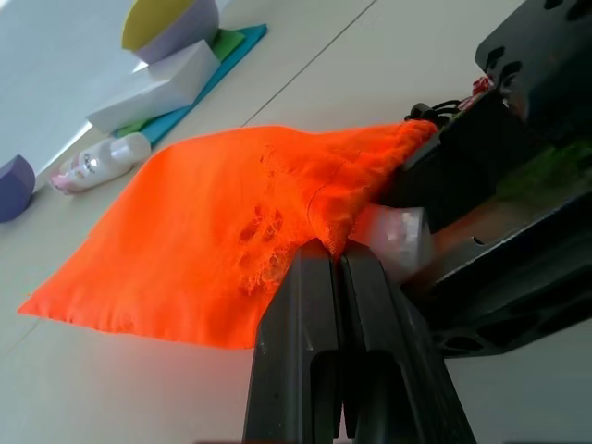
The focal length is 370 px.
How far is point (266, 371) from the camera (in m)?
0.059
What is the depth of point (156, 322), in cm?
15.7
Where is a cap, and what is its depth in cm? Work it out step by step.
Location: (130, 150)
Endpoints: (111, 156), (149, 143)
Apparent span = √((149 − 111)² + (156 − 143)²) = 40 px
Real span ≈ 4.0 cm
Depth = focal length × real span / apparent span = 370 × 4.0 / 40 = 37.0 cm
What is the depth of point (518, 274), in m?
0.074
